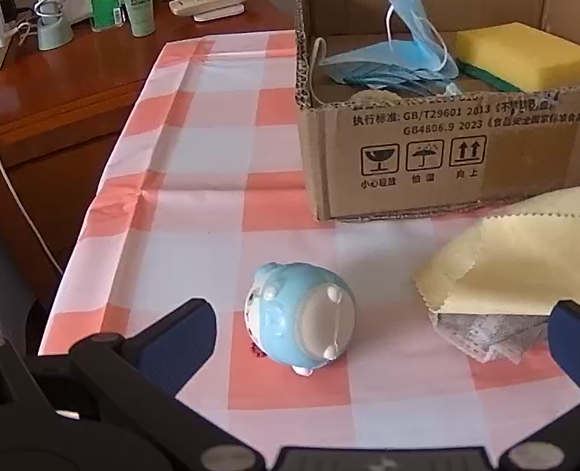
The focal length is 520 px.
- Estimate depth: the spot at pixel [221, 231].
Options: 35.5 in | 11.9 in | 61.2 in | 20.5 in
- 11.9 in
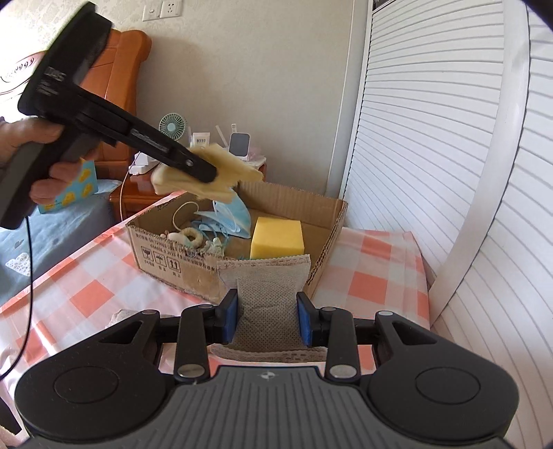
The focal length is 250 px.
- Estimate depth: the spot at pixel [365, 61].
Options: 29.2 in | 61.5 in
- 29.2 in
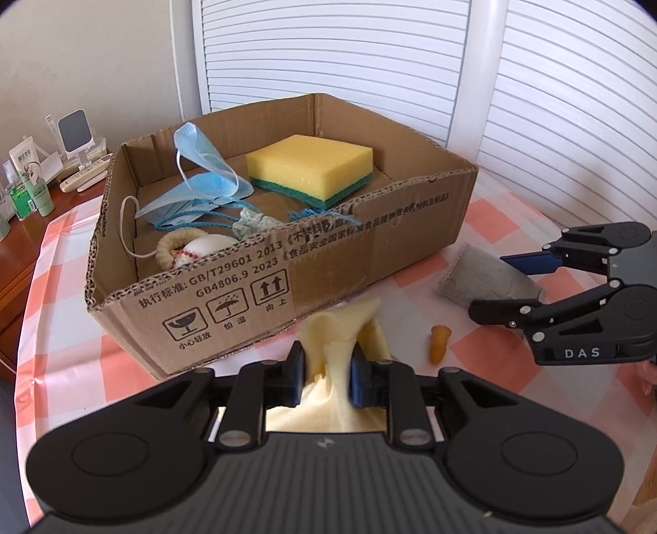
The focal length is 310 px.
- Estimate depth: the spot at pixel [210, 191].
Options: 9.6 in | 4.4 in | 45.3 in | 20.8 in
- 9.6 in
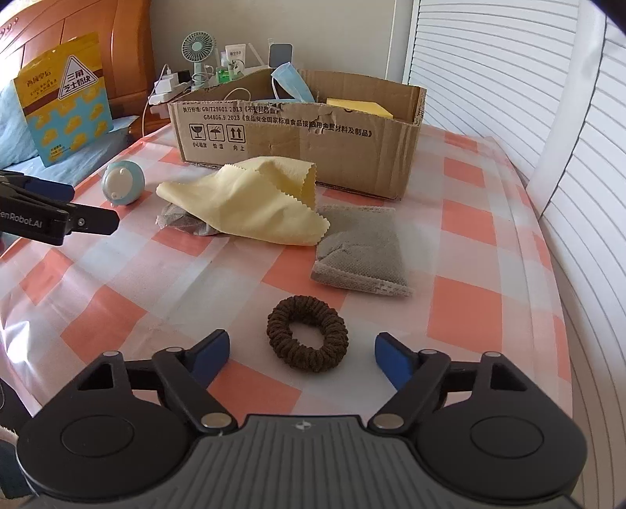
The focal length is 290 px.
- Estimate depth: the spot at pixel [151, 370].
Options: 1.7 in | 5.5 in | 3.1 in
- 3.1 in
